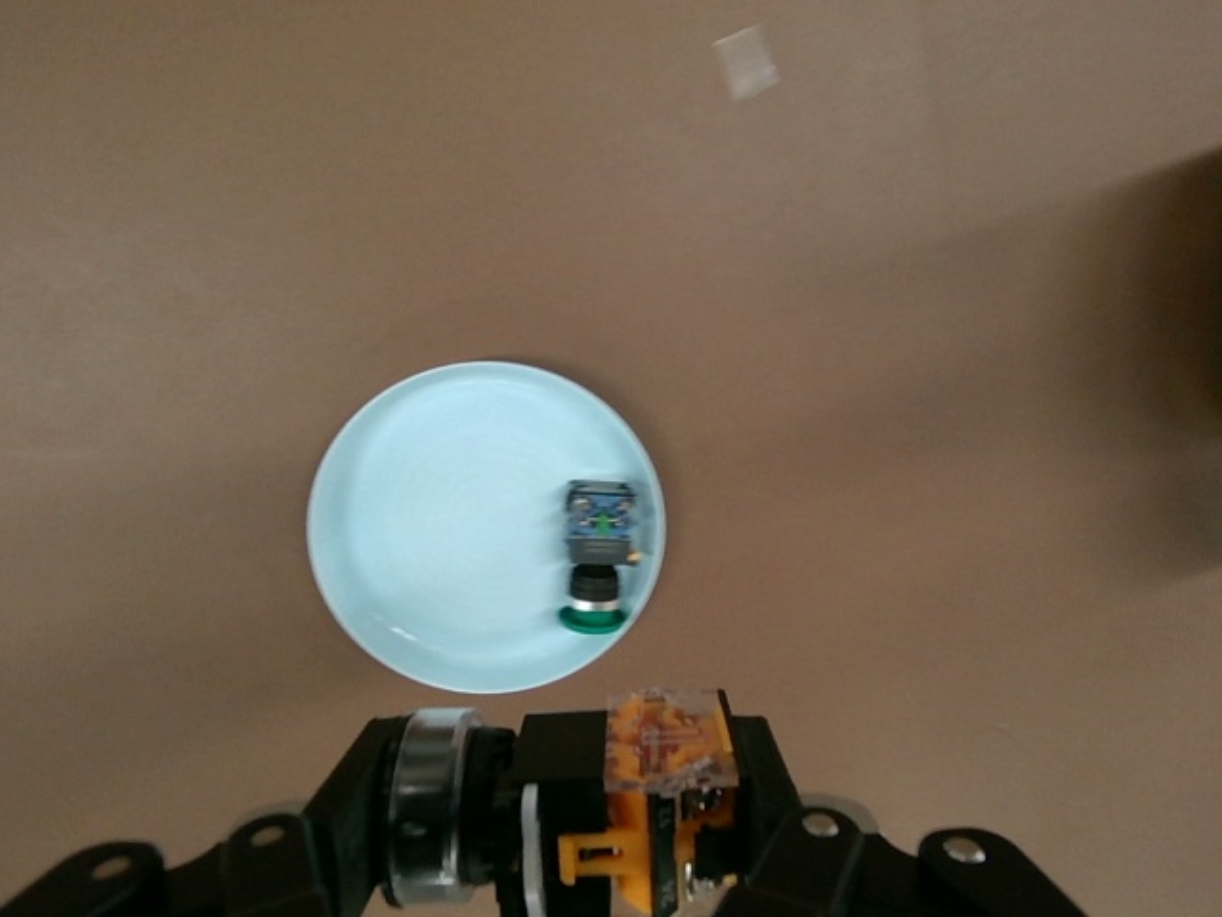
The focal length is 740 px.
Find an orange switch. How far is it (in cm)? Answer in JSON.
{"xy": [665, 765], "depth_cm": 12.7}
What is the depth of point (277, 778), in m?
0.431
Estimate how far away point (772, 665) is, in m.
0.451
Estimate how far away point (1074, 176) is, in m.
0.400
